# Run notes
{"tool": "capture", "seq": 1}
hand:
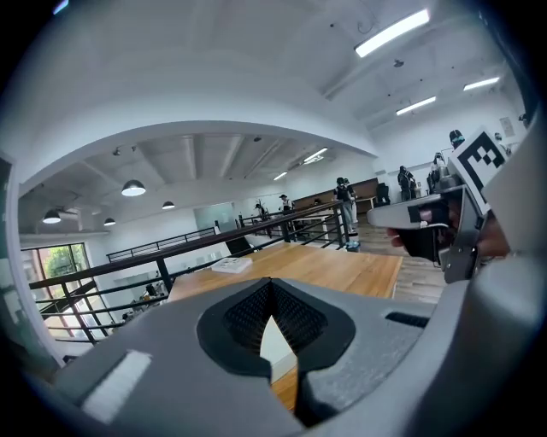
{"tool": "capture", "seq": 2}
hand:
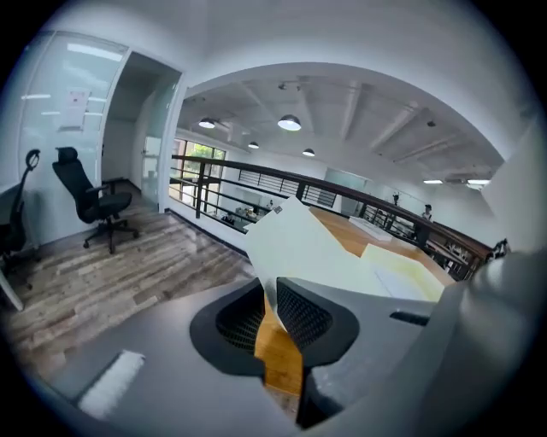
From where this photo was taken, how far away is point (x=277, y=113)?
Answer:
4.16 metres
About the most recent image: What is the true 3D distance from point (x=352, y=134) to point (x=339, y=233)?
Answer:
5.89 metres
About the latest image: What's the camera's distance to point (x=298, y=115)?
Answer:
3.99 metres
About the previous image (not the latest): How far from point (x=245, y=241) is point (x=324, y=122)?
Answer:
6.07 metres
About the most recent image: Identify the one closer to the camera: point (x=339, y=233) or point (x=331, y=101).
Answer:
Point (x=339, y=233)
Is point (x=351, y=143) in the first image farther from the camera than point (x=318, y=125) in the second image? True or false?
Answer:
False
